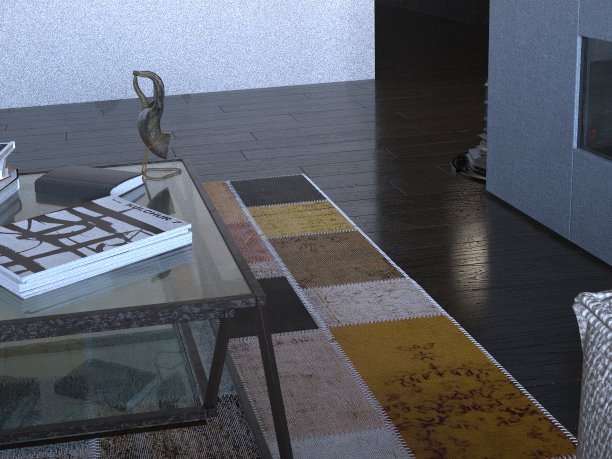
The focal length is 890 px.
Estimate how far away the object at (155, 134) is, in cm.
180.8
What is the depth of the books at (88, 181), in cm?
175.6
